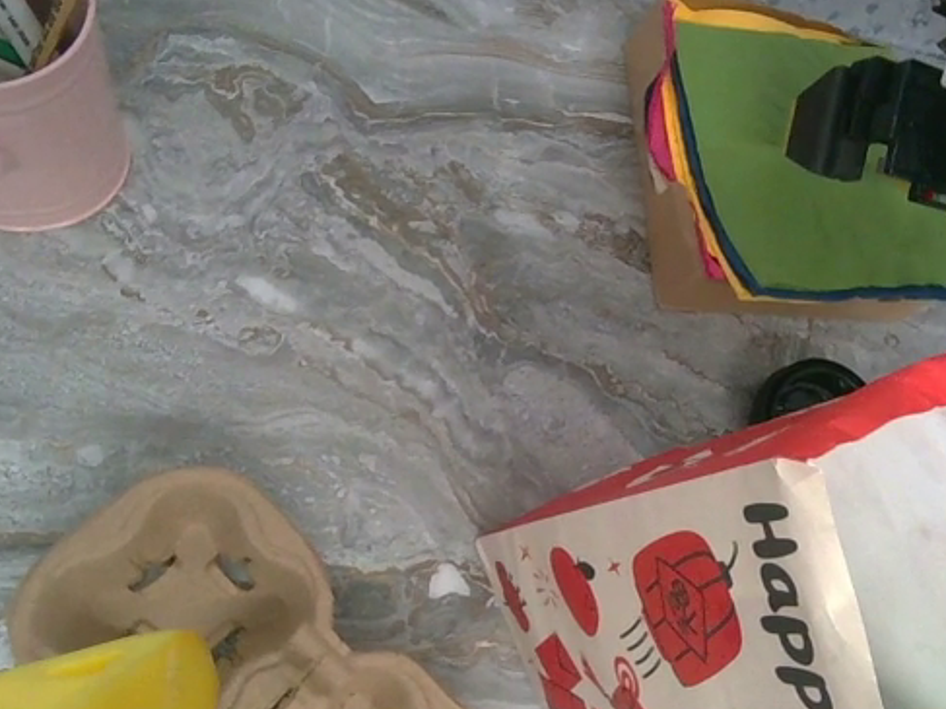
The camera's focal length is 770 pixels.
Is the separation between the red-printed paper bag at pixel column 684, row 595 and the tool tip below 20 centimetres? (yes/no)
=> yes
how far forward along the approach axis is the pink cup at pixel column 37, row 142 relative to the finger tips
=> 9.8 inches
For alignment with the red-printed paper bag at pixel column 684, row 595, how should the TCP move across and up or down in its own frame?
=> 1.2 inches right and 3.5 inches down
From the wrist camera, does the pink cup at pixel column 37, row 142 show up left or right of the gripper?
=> left
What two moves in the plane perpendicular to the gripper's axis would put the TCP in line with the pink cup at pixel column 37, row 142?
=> 8.9 inches left and 1.1 inches up
